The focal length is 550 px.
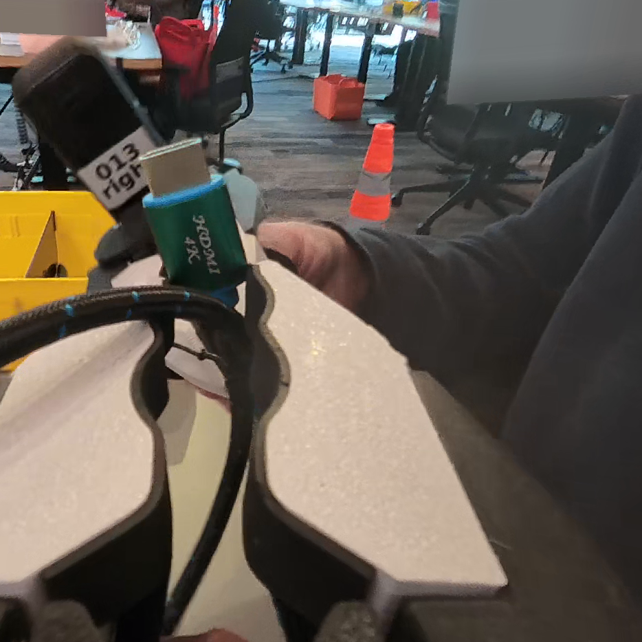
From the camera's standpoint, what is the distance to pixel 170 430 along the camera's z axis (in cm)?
44.2

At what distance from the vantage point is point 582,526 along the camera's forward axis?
29.5 centimetres

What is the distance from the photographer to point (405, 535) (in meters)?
0.071

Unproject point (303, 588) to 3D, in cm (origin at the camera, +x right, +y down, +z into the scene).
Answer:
(-0.3, 3.4, 7.1)

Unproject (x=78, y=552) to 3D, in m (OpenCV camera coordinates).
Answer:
(-0.029, 0.027, 0.061)

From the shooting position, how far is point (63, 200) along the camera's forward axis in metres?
0.583

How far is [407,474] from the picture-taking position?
79 mm

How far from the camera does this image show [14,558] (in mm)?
59

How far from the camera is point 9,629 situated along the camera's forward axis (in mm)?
55

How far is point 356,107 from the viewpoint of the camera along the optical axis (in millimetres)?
4623

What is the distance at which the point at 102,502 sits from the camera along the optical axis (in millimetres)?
67
